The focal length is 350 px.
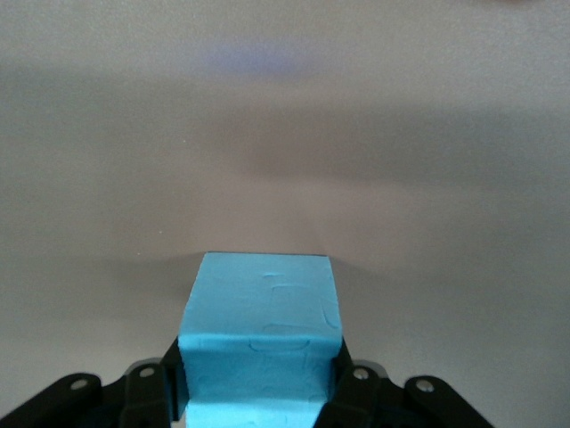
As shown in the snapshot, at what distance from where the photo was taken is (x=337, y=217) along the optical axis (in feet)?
0.534

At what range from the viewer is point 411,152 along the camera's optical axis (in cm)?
15.1

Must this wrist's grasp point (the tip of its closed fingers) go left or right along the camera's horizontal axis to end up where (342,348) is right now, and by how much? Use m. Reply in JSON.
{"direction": "right", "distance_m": 0.032}

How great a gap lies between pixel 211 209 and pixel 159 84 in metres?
0.057

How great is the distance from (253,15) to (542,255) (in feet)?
0.579

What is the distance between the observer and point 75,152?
149 millimetres

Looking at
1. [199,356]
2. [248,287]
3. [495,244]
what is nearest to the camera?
[199,356]

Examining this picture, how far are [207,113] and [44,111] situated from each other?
68 millimetres

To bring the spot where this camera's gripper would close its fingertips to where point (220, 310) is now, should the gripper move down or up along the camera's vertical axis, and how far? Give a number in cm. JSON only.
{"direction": "up", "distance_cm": 2.4}

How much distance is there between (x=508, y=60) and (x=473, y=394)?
0.624 ft

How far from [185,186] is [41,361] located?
0.467ft

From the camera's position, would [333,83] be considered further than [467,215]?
No

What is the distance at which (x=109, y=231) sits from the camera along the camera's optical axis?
0.164 m

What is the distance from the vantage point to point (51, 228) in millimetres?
163

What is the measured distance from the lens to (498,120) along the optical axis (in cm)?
14.6

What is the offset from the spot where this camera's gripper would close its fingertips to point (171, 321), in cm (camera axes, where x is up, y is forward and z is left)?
(0.2, 2.2, 5.2)

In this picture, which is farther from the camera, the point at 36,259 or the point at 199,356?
the point at 36,259

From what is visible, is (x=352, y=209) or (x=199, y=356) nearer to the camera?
(x=199, y=356)

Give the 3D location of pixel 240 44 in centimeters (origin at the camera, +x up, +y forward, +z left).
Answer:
(6.6, 13.3, 1.8)

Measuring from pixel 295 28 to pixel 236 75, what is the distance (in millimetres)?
29

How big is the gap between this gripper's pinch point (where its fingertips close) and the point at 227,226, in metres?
0.057

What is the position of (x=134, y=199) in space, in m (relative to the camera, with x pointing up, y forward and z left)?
(0.007, 0.158, 0.070)

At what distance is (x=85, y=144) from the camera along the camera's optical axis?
14.7 centimetres

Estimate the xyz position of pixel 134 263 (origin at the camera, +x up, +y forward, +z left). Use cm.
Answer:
(-2.4, 17.1, 7.6)

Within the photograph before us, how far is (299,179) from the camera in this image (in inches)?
6.11

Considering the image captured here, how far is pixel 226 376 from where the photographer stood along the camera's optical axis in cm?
12.5

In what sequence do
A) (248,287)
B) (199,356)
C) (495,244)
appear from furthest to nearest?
(495,244) > (248,287) > (199,356)
